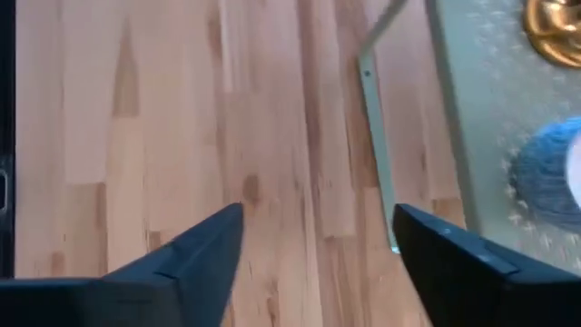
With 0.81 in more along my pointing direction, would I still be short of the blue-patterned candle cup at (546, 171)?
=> yes
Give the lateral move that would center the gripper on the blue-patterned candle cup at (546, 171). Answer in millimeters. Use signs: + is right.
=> 116
